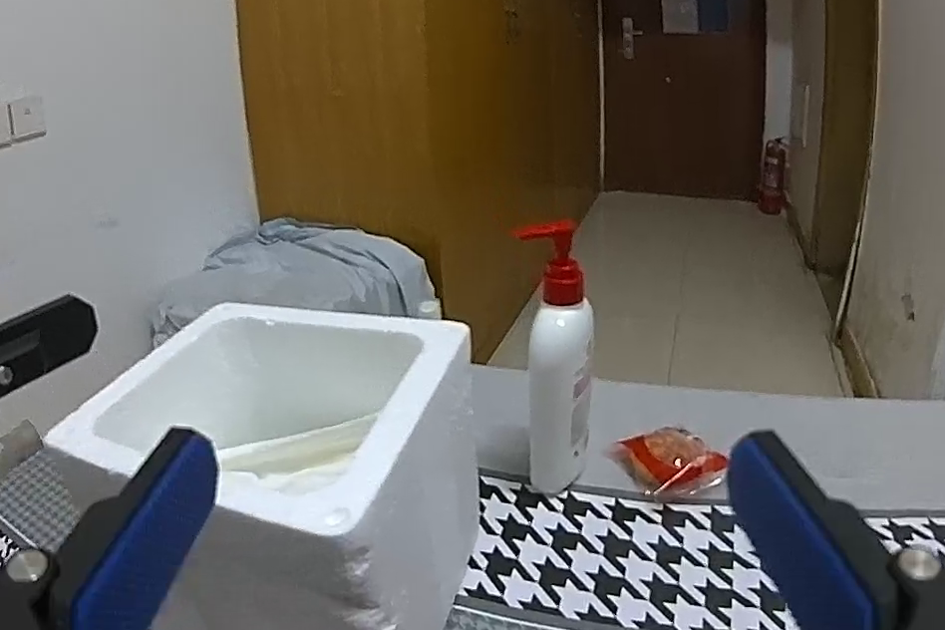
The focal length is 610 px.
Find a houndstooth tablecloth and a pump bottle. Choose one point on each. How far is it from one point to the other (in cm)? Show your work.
Houndstooth tablecloth: pixel (671, 596), depth ~ 32.5 cm
Pump bottle: pixel (561, 377), depth ~ 39.5 cm
Difference across the image ~ 14.8 cm
Depth difference = 39.5 - 32.5 = 7.0 cm
Distance = sqrt(difference across the image**2 + depth difference**2) = sqrt(14.8**2 + 7.0**2) = 16.4 cm
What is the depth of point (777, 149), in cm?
332.4
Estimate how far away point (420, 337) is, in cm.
33.8
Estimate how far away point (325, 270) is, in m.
1.47
